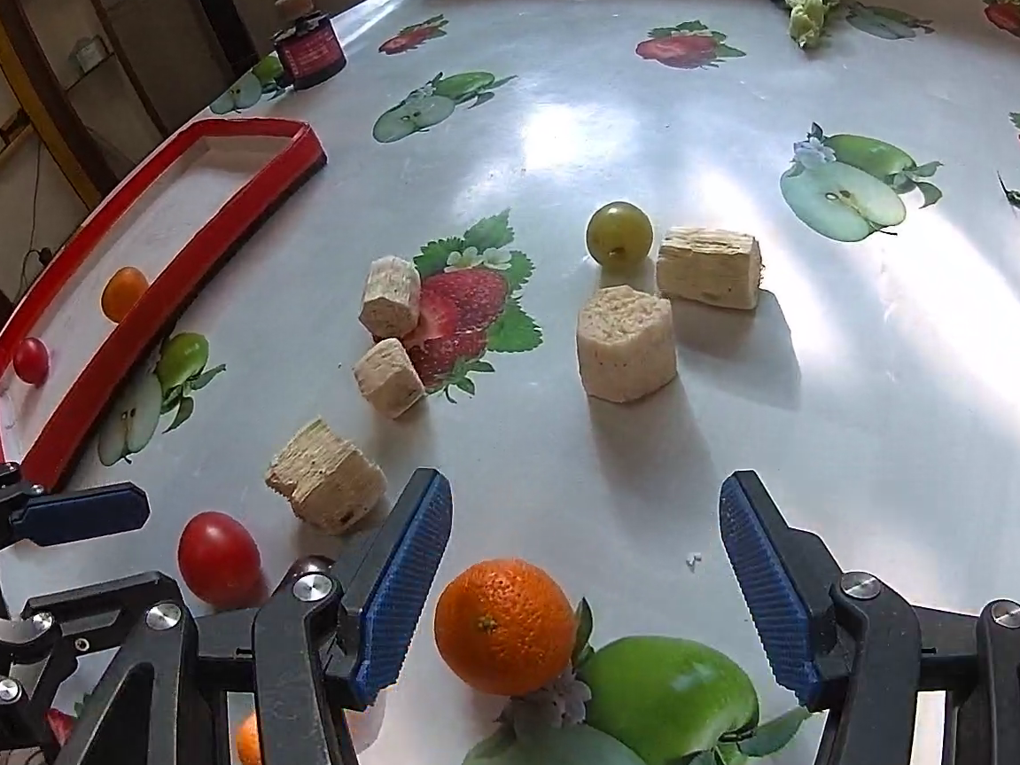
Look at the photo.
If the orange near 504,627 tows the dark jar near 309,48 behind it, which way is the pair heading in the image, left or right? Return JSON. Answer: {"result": "right"}
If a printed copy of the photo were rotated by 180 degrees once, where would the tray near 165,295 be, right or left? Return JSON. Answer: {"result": "right"}
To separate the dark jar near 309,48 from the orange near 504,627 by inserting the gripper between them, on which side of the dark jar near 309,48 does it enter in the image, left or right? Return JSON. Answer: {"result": "right"}
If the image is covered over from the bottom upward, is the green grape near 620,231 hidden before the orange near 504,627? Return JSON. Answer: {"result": "no"}
